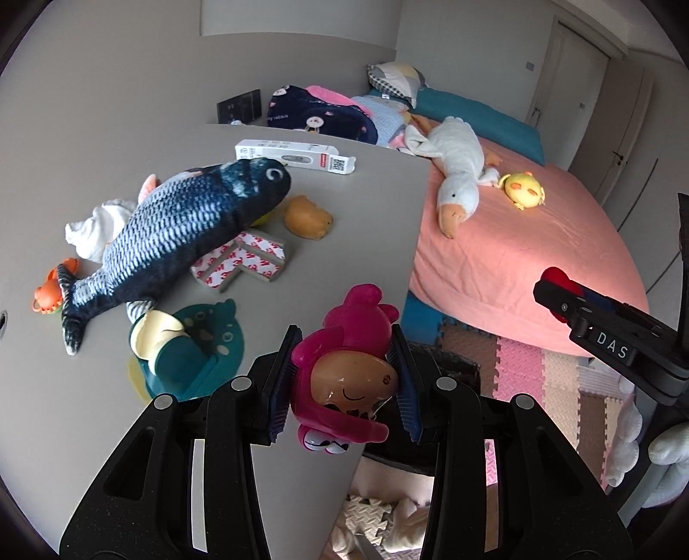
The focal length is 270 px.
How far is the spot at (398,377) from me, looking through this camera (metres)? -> 0.090 m
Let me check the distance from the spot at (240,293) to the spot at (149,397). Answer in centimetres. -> 11.2 cm
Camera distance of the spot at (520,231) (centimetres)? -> 81.0 cm
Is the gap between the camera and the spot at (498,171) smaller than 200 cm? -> yep
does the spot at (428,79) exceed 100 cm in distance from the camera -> yep
